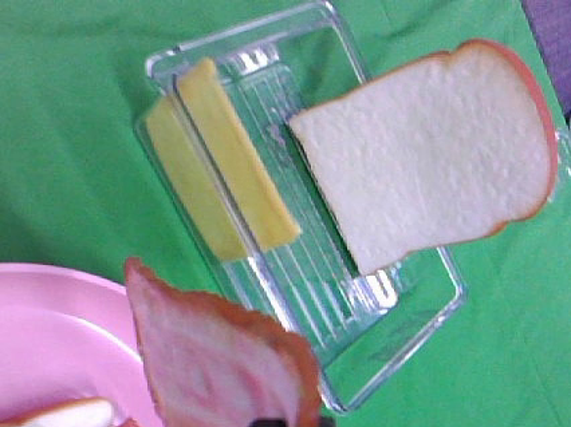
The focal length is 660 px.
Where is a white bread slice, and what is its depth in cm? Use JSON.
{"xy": [433, 154], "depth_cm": 36.2}
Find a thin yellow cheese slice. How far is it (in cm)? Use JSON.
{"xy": [267, 214], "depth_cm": 29.7}
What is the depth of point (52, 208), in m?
0.304
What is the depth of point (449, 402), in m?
0.459
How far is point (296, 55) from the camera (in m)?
0.412
